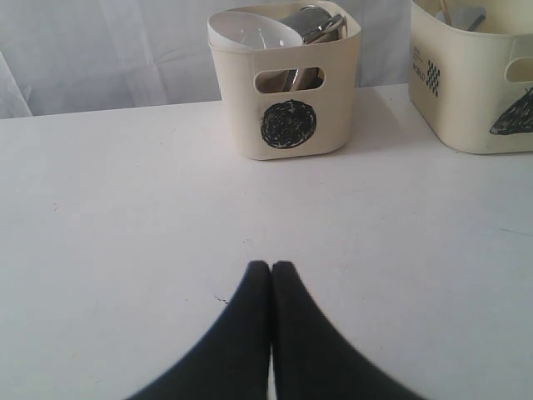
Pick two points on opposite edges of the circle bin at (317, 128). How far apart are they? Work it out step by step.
Real size ≈ 17.7 cm
Opposite edges: (220, 86), (355, 72)
Size in the image = √((355 − 220)² + (86 − 72)²) = 136 px
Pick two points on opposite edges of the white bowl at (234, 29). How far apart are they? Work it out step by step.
Real size ≈ 11.7 cm
Opposite edges: (208, 30), (294, 30)
Size in the image = 294 − 208 = 86 px
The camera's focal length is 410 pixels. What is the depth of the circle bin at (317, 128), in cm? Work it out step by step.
Depth = focal length × real size ÷ size in the image = 410 × 17.7 ÷ 136 = 53.4 cm
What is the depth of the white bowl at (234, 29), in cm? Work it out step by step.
Depth = focal length × real size ÷ size in the image = 410 × 11.7 ÷ 86 = 55.8 cm
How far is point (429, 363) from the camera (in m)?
0.30
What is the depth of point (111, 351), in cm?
32.7
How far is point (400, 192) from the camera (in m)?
0.48
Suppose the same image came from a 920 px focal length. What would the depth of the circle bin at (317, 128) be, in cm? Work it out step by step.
Depth = focal length × real size ÷ size in the image = 920 × 17.7 ÷ 136 = 119.7 cm
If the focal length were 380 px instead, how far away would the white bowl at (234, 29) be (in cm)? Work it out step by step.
Depth = focal length × real size ÷ size in the image = 380 × 11.7 ÷ 86 = 51.7 cm
